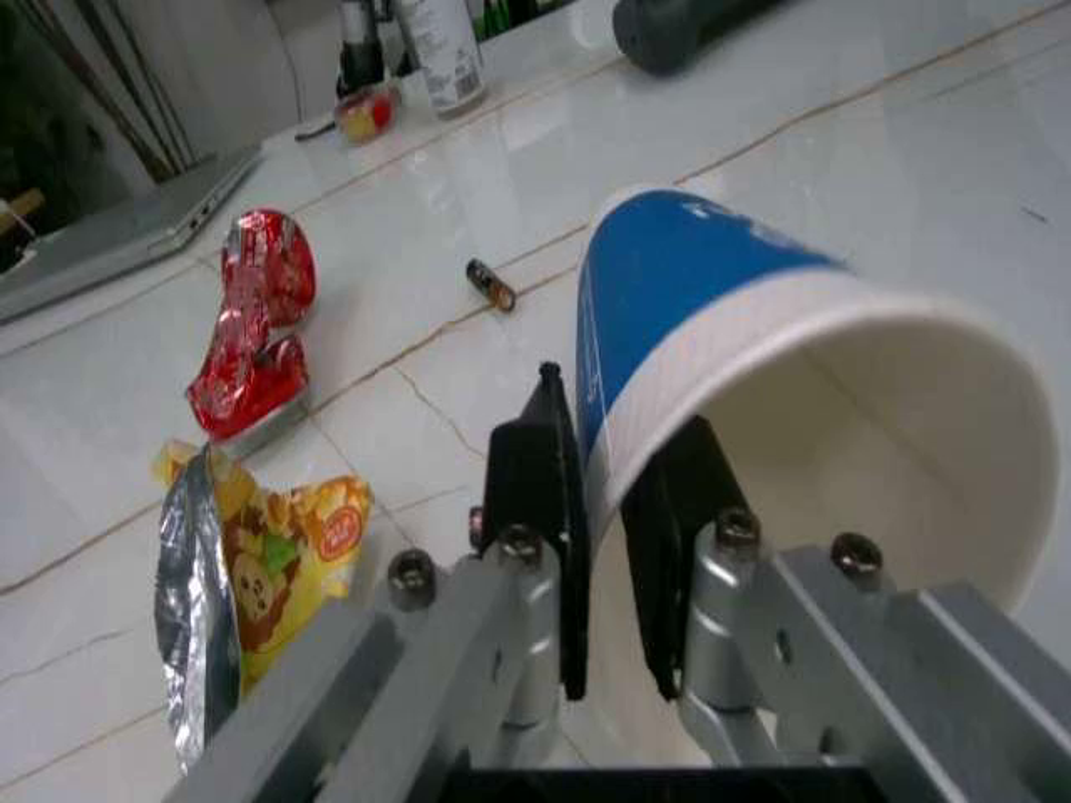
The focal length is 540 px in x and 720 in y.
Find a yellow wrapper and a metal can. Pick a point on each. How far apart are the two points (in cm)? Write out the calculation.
Yellow wrapper: at (292, 544), depth ≈ 18.2 cm
Metal can: at (440, 51), depth ≈ 47.8 cm
Offset in the image plane ≈ 27.0 cm
Depth offset = 47.8 - 18.2 = 29.6 cm
Distance = sqrt(offset in the image plane^2 + depth offset^2) = sqrt(27.0^2 + 29.6^2) = 40.1 cm
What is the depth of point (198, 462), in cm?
16.3
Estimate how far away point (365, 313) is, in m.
0.32
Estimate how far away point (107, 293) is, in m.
0.53
